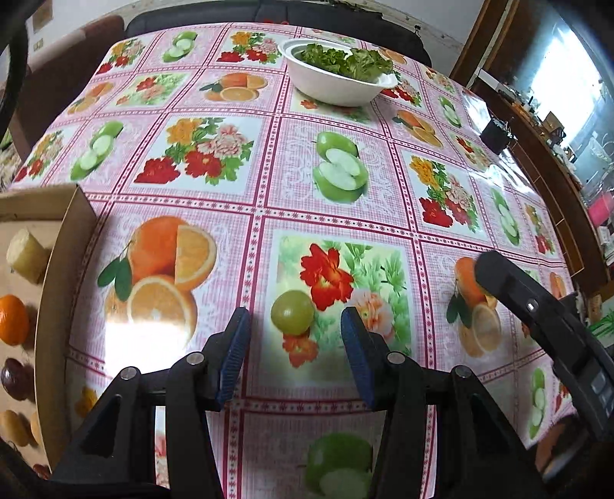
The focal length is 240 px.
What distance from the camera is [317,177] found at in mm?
181

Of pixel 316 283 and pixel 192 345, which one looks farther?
pixel 316 283

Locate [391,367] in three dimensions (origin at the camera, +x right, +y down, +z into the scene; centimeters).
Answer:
(3.4, 4.1, 7.2)

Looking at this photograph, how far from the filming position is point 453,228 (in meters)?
0.19

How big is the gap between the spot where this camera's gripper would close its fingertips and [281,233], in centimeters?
5.3

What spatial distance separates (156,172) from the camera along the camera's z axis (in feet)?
0.52

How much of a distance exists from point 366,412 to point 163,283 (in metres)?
0.14

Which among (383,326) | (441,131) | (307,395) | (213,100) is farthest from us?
(441,131)

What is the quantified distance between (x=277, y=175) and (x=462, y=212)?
0.19 meters

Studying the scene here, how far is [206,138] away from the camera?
0.601 ft

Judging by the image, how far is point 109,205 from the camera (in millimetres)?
140

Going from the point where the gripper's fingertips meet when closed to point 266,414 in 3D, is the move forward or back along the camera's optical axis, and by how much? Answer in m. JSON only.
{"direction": "back", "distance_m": 0.027}

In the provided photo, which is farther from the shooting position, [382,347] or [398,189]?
[398,189]

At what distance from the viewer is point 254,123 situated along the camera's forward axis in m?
0.20

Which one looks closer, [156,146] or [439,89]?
[156,146]

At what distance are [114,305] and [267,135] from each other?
18.2cm

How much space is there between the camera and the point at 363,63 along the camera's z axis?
0.20 metres

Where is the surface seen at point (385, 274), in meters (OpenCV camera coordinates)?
(0.061, 0.015, 0.152)

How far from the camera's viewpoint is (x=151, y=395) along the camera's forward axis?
61mm

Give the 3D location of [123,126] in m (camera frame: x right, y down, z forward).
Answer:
(-0.186, -0.136, 0.179)

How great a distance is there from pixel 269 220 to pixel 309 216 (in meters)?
0.03

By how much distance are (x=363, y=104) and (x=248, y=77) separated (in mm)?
156

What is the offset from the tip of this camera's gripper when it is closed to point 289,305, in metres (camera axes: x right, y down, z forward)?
(-0.003, -0.008, -0.015)

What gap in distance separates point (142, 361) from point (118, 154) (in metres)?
0.18

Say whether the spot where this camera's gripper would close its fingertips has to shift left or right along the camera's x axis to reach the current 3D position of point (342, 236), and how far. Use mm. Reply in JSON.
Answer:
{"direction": "right", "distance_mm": 33}

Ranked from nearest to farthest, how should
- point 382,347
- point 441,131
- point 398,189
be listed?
point 382,347 → point 398,189 → point 441,131

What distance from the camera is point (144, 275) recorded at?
0.12 metres
